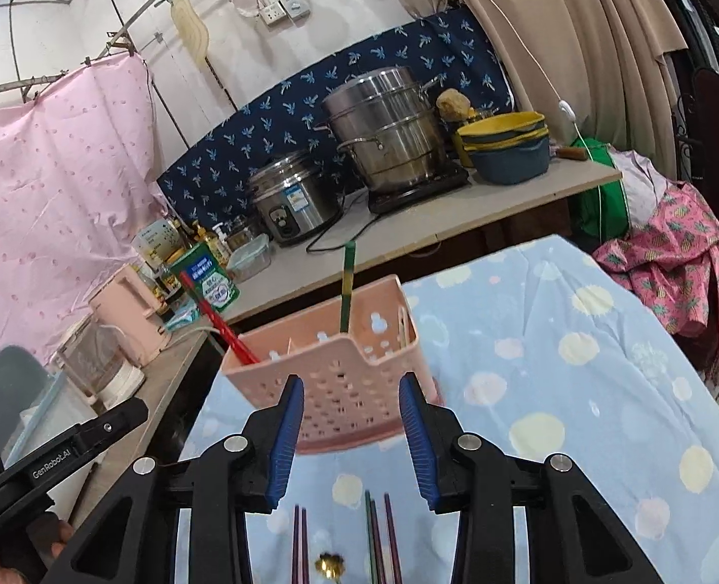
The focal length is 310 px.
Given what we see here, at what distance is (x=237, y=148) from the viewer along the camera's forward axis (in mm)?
1058

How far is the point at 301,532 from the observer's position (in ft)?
0.793

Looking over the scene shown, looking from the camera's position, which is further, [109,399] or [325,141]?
[325,141]

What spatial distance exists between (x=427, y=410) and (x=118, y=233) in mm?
1266

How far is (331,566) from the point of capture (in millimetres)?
196

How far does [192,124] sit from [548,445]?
1514 mm

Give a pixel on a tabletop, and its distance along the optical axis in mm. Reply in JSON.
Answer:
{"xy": [577, 396], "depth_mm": 240}

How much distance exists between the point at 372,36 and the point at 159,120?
3.211 ft

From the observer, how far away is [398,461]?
0.278 m

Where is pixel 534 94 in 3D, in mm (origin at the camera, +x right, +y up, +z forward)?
(588, 667, 776)

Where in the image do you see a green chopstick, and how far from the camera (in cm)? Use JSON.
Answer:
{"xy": [347, 289], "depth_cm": 22.1}

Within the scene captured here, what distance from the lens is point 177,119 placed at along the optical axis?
3.488 ft

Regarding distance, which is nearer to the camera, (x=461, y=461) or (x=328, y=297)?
(x=461, y=461)

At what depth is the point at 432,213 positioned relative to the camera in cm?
70.5

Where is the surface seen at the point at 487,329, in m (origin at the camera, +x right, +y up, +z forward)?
(0.163, -0.046, 0.374)

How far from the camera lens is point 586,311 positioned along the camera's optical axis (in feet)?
1.032

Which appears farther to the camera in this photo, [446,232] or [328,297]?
[328,297]

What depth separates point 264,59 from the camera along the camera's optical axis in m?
0.954

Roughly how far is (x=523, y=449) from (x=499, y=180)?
2.071 ft
